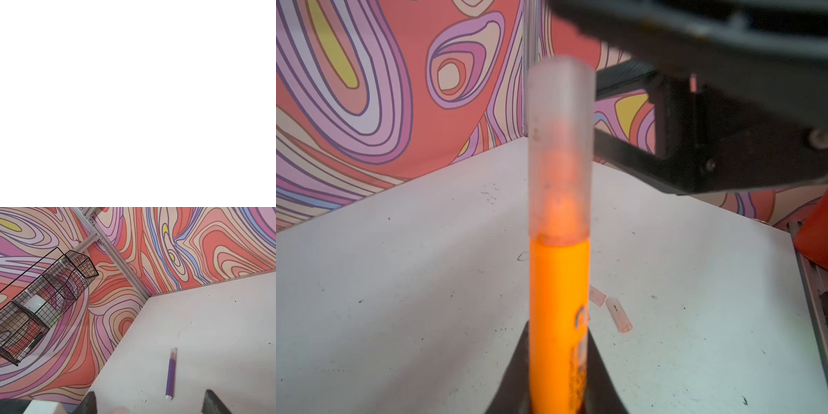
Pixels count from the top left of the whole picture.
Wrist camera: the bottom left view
**Question:** After going 40 cm forward, am I still short of the purple pen @ (170, 374)? Reply YES or NO.
**Answer:** NO

**Question:** How far do I shift left or right to line up with the purple pen @ (170, 374), in cm? Number only. Use signs: + is right.
**Answer:** 6.4

